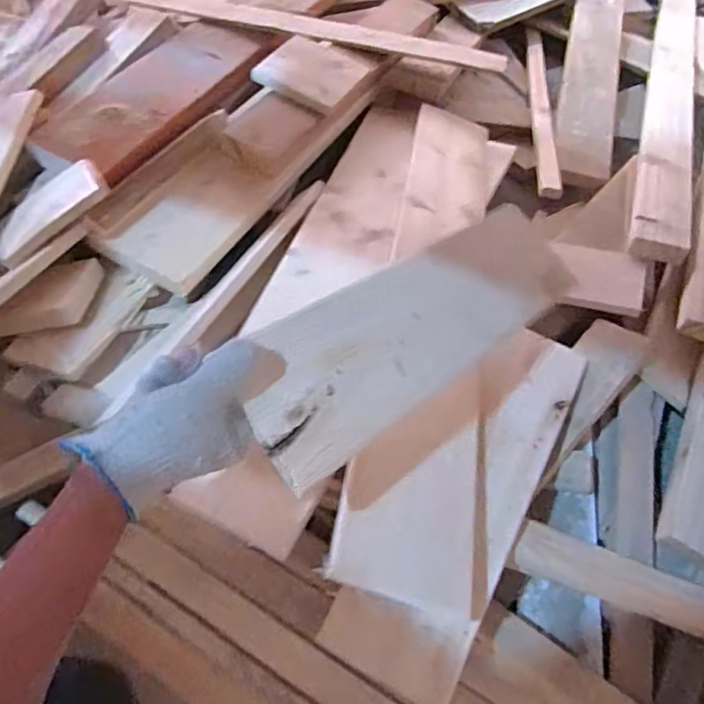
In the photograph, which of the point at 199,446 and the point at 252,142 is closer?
the point at 199,446

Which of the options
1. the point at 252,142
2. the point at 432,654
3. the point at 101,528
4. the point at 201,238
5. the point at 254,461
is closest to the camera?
the point at 101,528

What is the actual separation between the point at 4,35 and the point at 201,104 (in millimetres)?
526

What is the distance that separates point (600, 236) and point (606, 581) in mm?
491

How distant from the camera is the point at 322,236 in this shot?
2.462 feet

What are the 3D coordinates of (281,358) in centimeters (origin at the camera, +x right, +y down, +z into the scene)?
(-5.4, 0.5, 43.0)

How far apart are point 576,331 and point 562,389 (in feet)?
0.365

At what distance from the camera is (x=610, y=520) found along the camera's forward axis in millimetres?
634

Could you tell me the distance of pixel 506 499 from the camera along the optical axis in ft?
1.803

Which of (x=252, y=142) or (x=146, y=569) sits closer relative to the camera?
(x=146, y=569)

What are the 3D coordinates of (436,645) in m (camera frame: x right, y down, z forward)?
(0.070, 0.246, 0.468)

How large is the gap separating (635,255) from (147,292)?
64.0 centimetres

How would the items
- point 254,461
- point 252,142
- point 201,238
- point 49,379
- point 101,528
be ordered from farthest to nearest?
point 252,142, point 201,238, point 49,379, point 254,461, point 101,528

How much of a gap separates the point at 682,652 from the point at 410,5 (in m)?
1.187

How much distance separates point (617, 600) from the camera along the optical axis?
529mm

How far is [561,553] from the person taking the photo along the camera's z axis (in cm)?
54.6

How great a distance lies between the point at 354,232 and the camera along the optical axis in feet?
2.471

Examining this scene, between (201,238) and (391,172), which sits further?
(391,172)

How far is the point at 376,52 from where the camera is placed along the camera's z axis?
3.234 ft

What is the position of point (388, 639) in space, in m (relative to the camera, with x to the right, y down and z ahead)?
(0.030, 0.246, 0.476)

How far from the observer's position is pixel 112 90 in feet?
2.883

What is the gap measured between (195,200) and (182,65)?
328 millimetres

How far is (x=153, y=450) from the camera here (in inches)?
14.27
